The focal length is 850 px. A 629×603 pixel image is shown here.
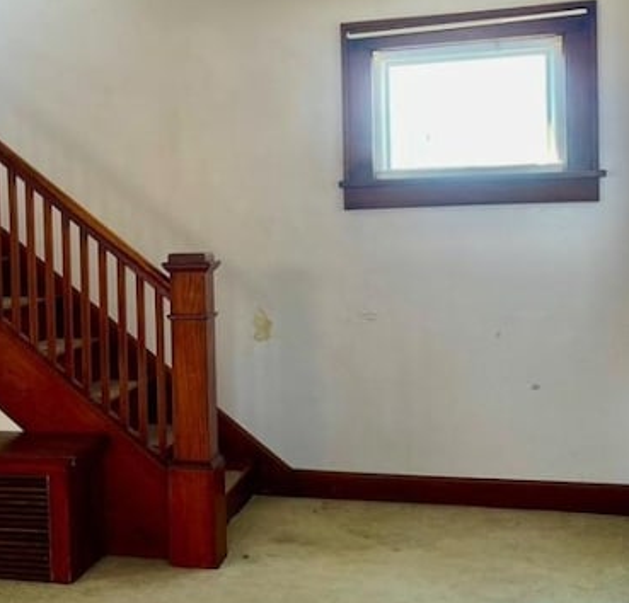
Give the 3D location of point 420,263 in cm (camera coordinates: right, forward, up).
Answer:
(46, 377, 17)

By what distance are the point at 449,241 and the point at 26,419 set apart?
1.91 m

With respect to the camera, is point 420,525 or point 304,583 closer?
point 304,583

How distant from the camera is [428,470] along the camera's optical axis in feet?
12.6

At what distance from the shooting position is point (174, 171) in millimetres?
3946

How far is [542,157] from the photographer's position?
3.65 meters

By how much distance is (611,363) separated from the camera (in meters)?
3.67

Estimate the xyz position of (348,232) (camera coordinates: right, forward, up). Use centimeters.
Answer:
(15, 382, 31)

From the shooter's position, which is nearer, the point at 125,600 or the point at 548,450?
the point at 125,600

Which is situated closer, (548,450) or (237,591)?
(237,591)

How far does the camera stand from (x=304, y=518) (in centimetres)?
365

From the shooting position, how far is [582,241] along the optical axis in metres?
3.63

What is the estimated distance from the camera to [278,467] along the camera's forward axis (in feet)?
13.0

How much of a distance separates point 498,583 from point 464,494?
82 centimetres

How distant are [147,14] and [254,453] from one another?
2.12m

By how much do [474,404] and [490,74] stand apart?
4.70 feet

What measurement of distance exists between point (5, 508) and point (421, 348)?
184 centimetres

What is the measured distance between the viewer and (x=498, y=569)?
312cm

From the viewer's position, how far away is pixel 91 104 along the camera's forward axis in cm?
398

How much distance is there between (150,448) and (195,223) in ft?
3.97

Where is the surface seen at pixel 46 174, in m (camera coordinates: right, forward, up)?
(-1.31, 4.03, 0.62)
